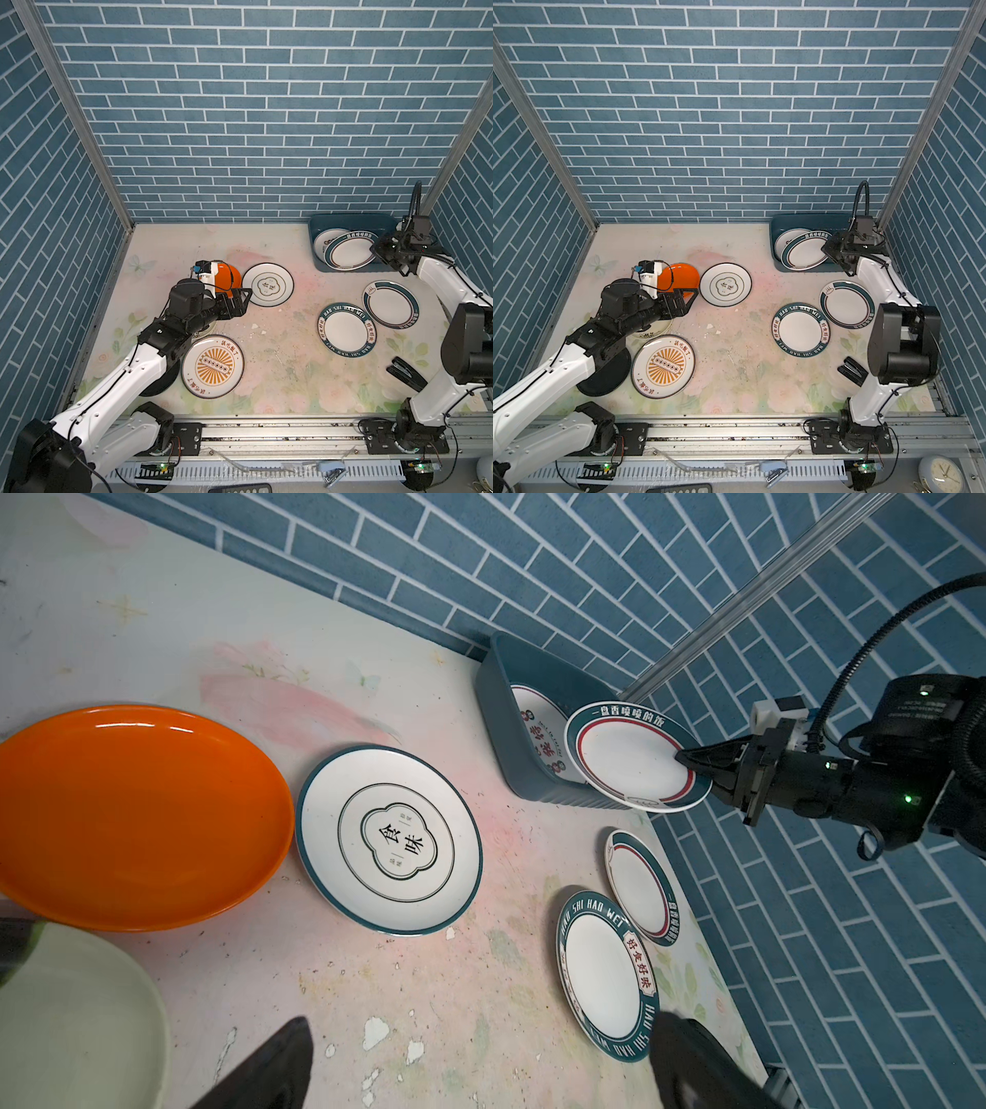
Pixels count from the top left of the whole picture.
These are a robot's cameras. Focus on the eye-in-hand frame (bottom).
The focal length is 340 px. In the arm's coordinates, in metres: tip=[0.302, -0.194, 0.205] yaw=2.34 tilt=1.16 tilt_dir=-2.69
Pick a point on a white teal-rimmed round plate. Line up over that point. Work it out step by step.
White teal-rimmed round plate: pixel (632, 760)
Going straight down, the gripper lands at: (300, 1061)
Offset right in the picture ~ 0.275 m
Offset up in the picture ~ 0.293 m
Picture right, in the arm's axes = (cos(yaw), sin(yaw)) = (cos(2.34), sin(2.34)) = (-0.696, 0.718)
Picture up, in the arm's axes = (-sin(yaw), cos(yaw)) = (-0.718, -0.696)
Move = offset right * picture right + offset up * picture up = 0.275 * (-0.696, 0.718) + 0.293 * (-0.718, -0.696) = (-0.402, -0.006) m
Target = tip + move = (0.302, -0.194) + (-0.402, -0.006) = (-0.100, -0.200) m
Distance to move = sqrt((-0.402)**2 + (-0.006)**2) = 0.402 m
Lined up before moving (within 0.02 m)? 0.402 >= 0.02, so no
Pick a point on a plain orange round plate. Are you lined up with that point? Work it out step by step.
Plain orange round plate: pixel (137, 812)
Going straight down, the gripper lands at: (300, 1061)
Offset right in the picture ~ -0.135 m
Offset up in the picture ~ 0.127 m
Picture right, in the arm's axes = (cos(yaw), sin(yaw)) = (cos(2.34), sin(2.34)) = (-0.696, 0.718)
Picture up, in the arm's axes = (-sin(yaw), cos(yaw)) = (-0.718, -0.696)
Move = offset right * picture right + offset up * picture up = -0.135 * (-0.696, 0.718) + 0.127 * (-0.718, -0.696) = (0.003, -0.185) m
Target = tip + move = (0.302, -0.194) + (0.003, -0.185) = (0.305, -0.379) m
Distance to move = sqrt(0.003**2 + (-0.185)**2) = 0.185 m
Lined up (within 0.02 m)? 0.185 >= 0.02, so no
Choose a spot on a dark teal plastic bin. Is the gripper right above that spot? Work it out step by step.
Dark teal plastic bin: pixel (491, 716)
Going straight down, the gripper lands at: (300, 1061)
Offset right in the picture ~ 0.140 m
Offset up in the picture ~ 0.381 m
Picture right, in the arm's axes = (cos(yaw), sin(yaw)) = (cos(2.34), sin(2.34)) = (-0.696, 0.718)
Picture up, in the arm's axes = (-sin(yaw), cos(yaw)) = (-0.718, -0.696)
Move = offset right * picture right + offset up * picture up = 0.140 * (-0.696, 0.718) + 0.381 * (-0.718, -0.696) = (-0.371, -0.165) m
Target = tip + move = (0.302, -0.194) + (-0.371, -0.165) = (-0.069, -0.359) m
Distance to move = sqrt((-0.371)**2 + (-0.165)**2) = 0.406 m
Lined up (within 0.02 m)? 0.406 >= 0.02, so no
